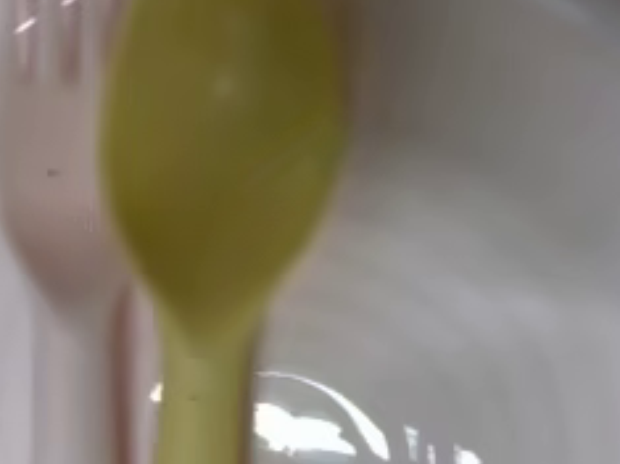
1. Depth of the spot at (59, 167) from the viewer?
12.7 centimeters, roughly.
2. How much distance separates the camera from the spot at (605, 365)?
Close to 12.5 centimeters.
3. How far is the spot at (605, 365) to the spot at (581, 143)?
roughly 3.2 centimeters
4. Could you estimate how far the spot at (581, 143) is from the camera?
Around 11.6 centimeters.
5. does the camera sit more than 7 centimeters from the spot at (426, 338)
yes
6. Distance of the spot at (302, 317) from the lens?
That's 13.3 centimeters.
